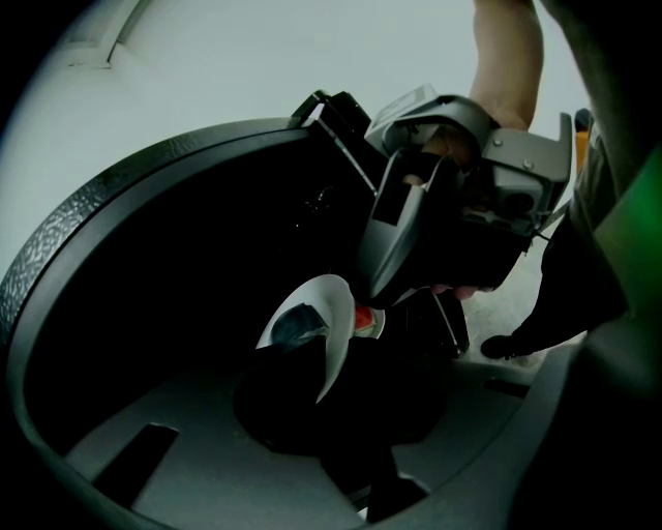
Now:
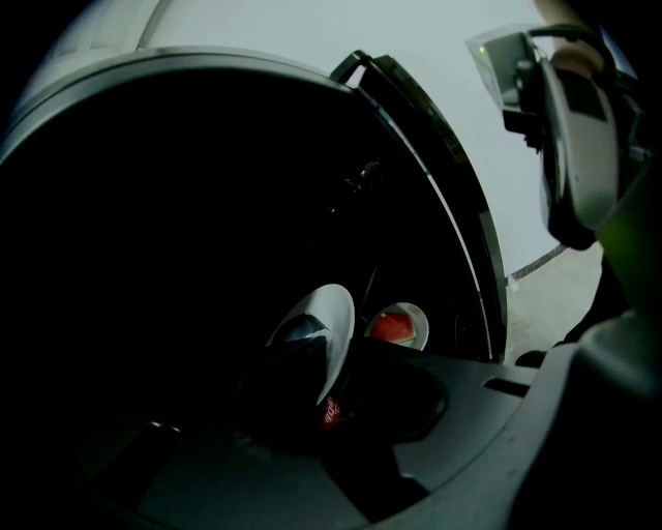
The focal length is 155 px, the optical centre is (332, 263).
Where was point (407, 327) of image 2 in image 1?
[367, 316]
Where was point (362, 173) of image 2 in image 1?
[319, 197]
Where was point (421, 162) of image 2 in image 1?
[369, 182]
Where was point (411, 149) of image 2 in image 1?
[360, 172]
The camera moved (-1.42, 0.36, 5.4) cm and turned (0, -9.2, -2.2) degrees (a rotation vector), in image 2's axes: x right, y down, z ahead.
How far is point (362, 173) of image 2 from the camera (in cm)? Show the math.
In image 1: (319, 197)
Lens distortion: too large to triangulate
Depth by eye ~ 15.3 cm
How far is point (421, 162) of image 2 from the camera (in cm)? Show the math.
In image 1: (369, 182)
Lens distortion: too large to triangulate
Depth by eye ~ 16.7 cm
